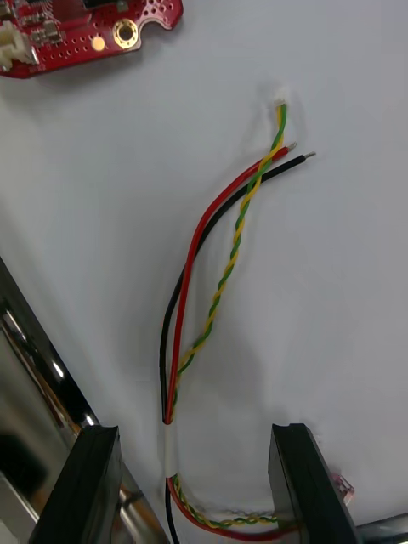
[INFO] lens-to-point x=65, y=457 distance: 4.2 inches
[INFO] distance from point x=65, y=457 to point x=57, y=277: 2.3 inches
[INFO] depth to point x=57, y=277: 4.1 inches
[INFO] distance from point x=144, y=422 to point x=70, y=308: 1.9 inches
